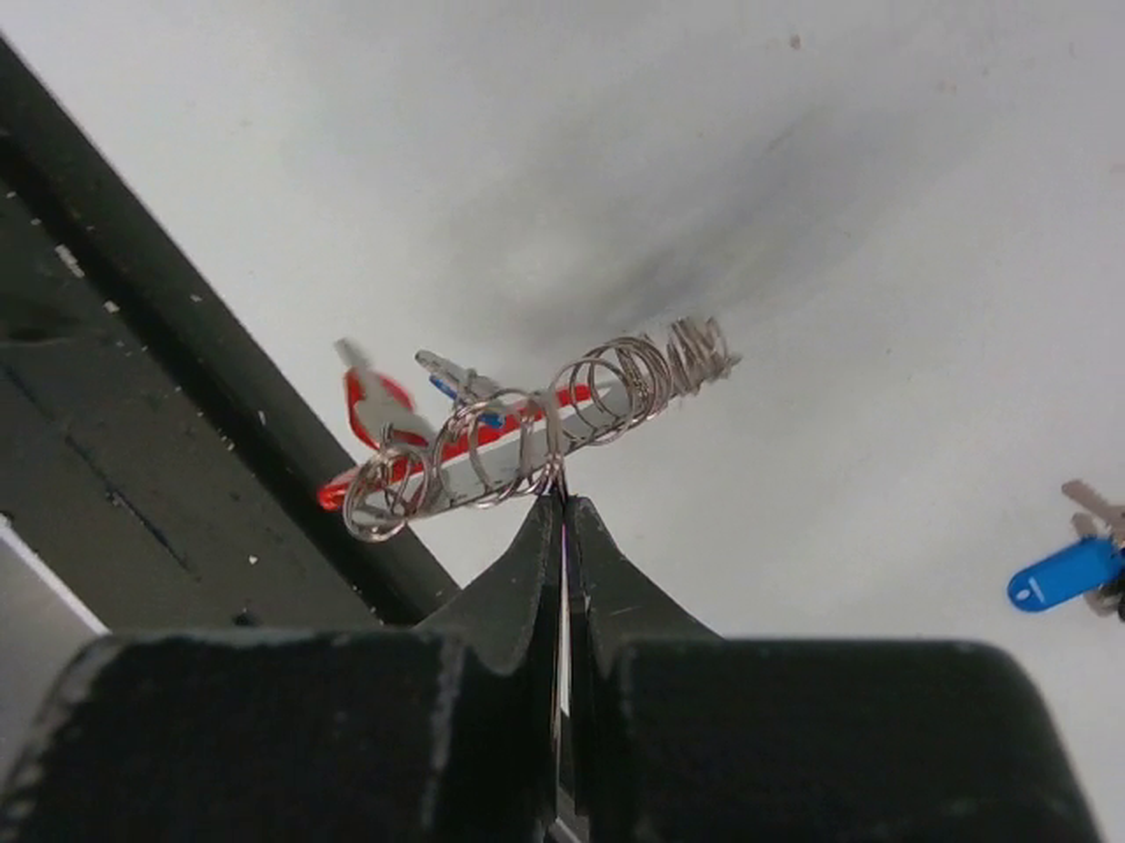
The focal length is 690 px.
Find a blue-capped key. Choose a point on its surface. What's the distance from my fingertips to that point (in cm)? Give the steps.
Where the fingertips would meet: at (564, 503), depth ≈ 14.9 cm
Blue-capped key: at (1092, 562), depth ≈ 30.0 cm
Forward = object depth - fingertip depth = 30.0 - 14.9 = 15.1 cm
Right of the fingertips ≈ 23.2 cm
Down from the fingertips ≈ 4.4 cm
Total distance = √(forward² + right² + down²) = √(15.1² + 23.2² + 4.4²) = 28.0 cm
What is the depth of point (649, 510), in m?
0.309
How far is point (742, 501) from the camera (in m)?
0.305
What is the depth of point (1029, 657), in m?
0.319
